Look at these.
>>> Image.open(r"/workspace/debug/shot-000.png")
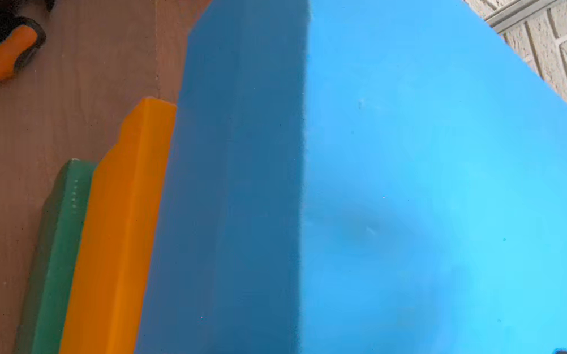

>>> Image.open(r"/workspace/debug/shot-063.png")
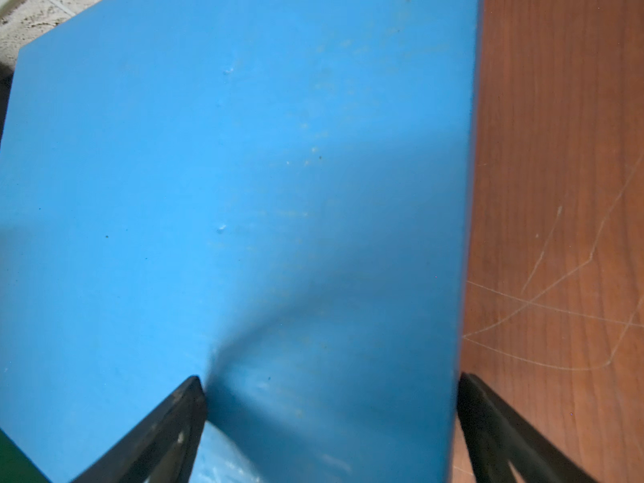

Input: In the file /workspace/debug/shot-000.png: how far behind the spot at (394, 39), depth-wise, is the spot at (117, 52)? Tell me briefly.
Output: By about 322 mm.
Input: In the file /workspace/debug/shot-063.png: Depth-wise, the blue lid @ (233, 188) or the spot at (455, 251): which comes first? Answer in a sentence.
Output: The closer one is the spot at (455, 251).
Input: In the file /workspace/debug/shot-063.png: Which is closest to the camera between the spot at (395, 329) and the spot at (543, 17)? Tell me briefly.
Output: The spot at (395, 329).
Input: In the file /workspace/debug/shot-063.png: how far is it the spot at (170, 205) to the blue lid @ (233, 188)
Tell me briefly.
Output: Just about 33 mm.
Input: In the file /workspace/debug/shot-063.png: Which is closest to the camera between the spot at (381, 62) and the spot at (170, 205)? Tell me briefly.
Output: The spot at (381, 62), it seems.
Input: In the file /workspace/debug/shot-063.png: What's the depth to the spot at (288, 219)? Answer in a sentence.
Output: I'd estimate 90 mm.
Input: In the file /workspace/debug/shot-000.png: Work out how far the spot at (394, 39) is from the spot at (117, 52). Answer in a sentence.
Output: I get 396 mm.
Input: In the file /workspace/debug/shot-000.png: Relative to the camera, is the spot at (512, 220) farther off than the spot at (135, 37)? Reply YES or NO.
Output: NO
